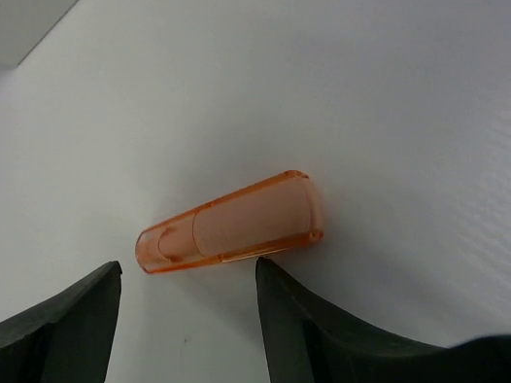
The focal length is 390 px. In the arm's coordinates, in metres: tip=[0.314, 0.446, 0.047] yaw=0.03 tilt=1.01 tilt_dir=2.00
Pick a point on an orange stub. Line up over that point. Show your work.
Orange stub: at (272, 216)
Spot straight below the gripper: (200, 267)
Error right in the picture ≈ 0.031 m
Error up in the picture ≈ 0.020 m
Picture right, in the arm's axes = (cos(yaw), sin(yaw)) = (cos(0.03), sin(0.03)) = (1.000, 0.030)
Picture up, in the arm's axes = (-sin(yaw), cos(yaw)) = (-0.030, 1.000)
Move = error right · picture right + error up · picture up = 0.031 · (1.000, 0.030) + 0.020 · (-0.030, 1.000) = (0.030, 0.021) m
New position = tip + move = (0.314, 0.446) + (0.030, 0.021) = (0.344, 0.467) m
Length of the move = √(0.030² + 0.021²) = 0.037 m
Lined up already (within 0.02 m)? 0.037 ≥ 0.02, so no
